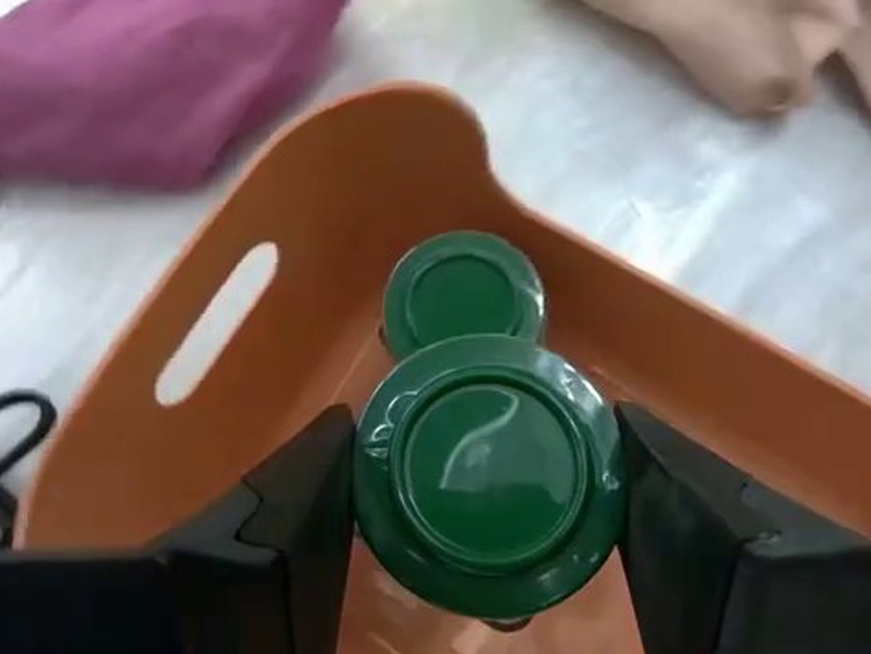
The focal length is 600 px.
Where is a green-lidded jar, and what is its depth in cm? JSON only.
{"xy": [487, 463], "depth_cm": 9.7}
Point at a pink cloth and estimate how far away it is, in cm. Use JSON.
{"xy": [92, 89], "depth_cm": 27.2}
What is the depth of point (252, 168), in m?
0.173
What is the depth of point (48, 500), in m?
0.164
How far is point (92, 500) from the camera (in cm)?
17.7
